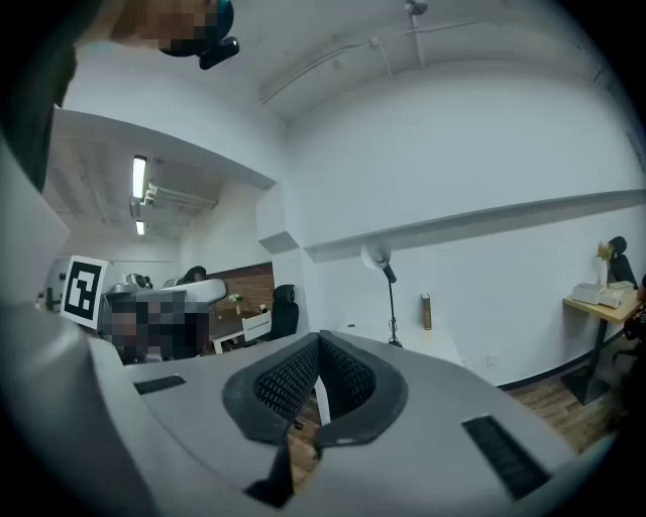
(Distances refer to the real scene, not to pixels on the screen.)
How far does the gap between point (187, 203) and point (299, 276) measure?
3138 mm

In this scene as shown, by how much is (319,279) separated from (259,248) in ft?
2.927

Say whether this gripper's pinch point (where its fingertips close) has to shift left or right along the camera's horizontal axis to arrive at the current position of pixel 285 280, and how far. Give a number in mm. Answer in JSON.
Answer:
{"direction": "left", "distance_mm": 359}

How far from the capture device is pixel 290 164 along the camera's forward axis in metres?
1.542

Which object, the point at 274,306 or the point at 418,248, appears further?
the point at 274,306

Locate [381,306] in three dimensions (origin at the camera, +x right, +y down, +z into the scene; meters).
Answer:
(0.474, 0.407, 1.162)

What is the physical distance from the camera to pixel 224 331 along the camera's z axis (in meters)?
1.401

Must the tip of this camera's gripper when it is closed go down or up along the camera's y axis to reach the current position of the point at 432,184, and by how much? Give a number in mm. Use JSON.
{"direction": "up", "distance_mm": 542}

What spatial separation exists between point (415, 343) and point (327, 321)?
840 mm

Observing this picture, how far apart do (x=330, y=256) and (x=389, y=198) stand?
2.343ft

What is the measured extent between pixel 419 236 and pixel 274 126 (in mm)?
1923

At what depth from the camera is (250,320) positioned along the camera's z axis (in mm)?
1416

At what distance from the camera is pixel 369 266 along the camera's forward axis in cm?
72.4

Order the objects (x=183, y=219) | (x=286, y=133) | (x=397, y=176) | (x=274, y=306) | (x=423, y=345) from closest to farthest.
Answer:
(x=423, y=345) < (x=397, y=176) < (x=274, y=306) < (x=286, y=133) < (x=183, y=219)

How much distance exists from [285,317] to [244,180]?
1312 mm

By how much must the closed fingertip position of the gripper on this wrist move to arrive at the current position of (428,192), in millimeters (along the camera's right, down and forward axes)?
(721, -485, 760)

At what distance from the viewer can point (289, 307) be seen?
121.6 cm

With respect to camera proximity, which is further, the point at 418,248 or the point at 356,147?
the point at 356,147

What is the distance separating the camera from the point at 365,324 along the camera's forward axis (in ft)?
3.944

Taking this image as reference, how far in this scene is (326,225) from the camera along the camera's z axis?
127.2 centimetres

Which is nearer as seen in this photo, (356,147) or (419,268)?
(419,268)

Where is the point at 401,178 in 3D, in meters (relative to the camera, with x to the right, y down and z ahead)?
(0.566, -0.563, 0.961)

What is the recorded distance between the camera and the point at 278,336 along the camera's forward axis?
1.263 m

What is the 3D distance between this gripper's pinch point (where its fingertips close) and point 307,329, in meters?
1.339

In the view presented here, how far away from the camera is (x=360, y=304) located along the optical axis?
125.0 centimetres

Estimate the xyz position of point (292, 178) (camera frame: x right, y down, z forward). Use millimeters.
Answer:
(-315, -811, 1470)

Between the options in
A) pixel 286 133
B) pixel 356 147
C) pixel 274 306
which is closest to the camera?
pixel 356 147
